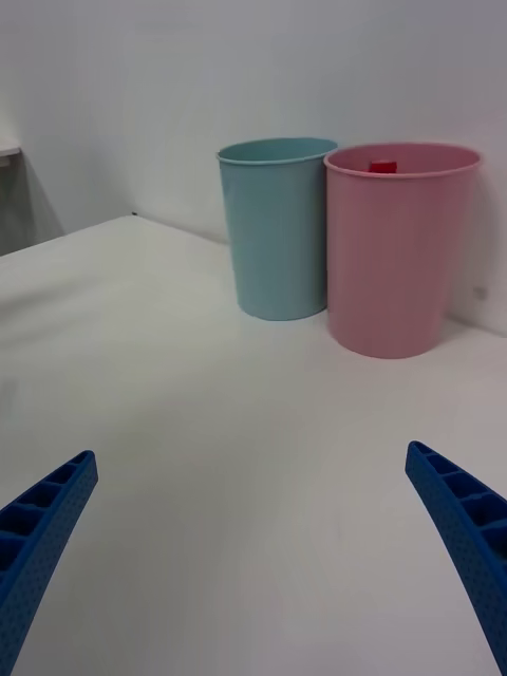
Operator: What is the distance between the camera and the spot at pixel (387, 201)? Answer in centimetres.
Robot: 40.2
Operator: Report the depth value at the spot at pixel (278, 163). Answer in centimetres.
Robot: 47.4
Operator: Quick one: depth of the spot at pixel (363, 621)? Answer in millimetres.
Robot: 281
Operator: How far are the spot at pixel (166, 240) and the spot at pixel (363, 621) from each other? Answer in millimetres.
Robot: 795
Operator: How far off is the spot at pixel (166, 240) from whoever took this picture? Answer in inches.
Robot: 35.8
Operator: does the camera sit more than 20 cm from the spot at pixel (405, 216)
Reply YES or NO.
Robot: YES.
